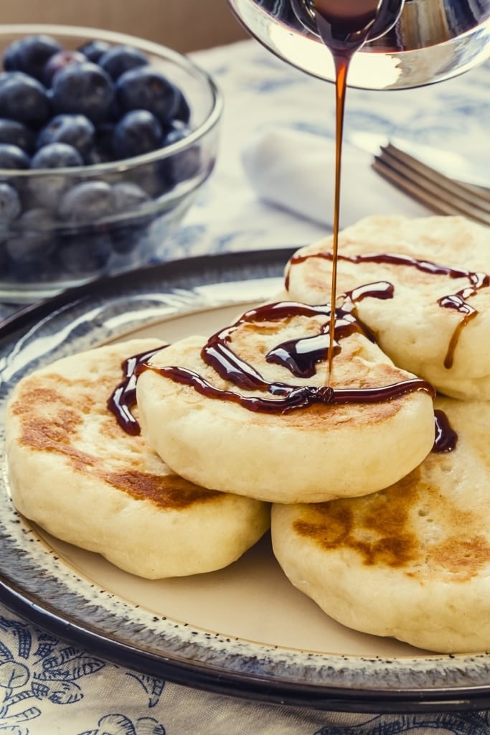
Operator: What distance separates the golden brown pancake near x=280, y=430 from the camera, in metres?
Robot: approximately 0.400 m
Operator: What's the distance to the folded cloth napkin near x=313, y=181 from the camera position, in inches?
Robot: approximately 23.9 in
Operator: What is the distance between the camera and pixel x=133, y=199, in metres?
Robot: approximately 0.547 m
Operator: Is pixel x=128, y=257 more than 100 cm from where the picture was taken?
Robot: no
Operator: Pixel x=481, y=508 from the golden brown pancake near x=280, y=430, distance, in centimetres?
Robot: approximately 6.2 cm
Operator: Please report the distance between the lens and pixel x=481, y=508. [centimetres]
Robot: approximately 41.0 cm
